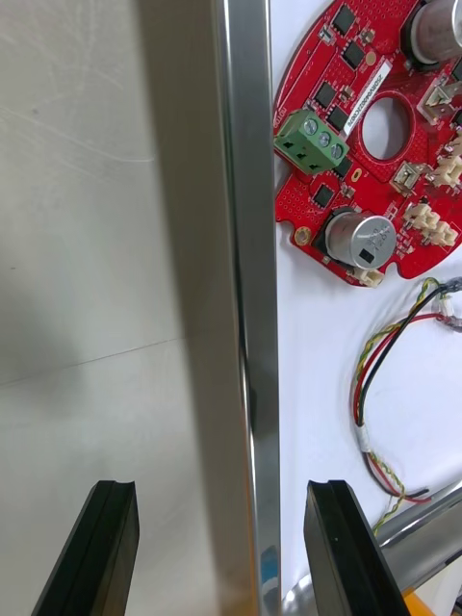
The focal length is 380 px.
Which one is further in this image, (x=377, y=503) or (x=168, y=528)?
(x=377, y=503)

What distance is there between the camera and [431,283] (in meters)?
0.176

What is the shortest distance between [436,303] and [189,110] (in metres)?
0.148

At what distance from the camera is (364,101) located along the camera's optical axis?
4.55 inches

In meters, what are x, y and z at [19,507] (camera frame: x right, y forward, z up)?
(-0.067, 0.124, -0.066)

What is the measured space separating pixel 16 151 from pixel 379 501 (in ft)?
0.855

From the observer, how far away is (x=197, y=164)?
0.109 m

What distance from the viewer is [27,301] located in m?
0.102

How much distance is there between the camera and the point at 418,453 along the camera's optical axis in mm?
234

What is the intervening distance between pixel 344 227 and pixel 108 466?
0.376 feet

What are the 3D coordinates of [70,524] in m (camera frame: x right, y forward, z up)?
(-0.055, 0.135, -0.078)

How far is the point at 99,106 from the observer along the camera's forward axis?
93 mm

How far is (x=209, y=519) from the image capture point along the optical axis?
0.555 feet

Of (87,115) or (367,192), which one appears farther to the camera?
(367,192)

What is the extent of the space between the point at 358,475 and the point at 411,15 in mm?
209

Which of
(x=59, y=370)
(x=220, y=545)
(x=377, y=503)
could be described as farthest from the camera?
(x=377, y=503)

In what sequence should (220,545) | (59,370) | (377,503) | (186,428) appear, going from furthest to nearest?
(377,503)
(220,545)
(186,428)
(59,370)

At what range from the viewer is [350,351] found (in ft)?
0.556

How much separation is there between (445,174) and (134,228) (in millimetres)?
107

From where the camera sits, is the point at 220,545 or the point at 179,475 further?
the point at 220,545

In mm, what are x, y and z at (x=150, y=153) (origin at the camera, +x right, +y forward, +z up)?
(-19, 102, 42)

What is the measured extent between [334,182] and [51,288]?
3.64 inches

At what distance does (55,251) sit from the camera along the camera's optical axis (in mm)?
100
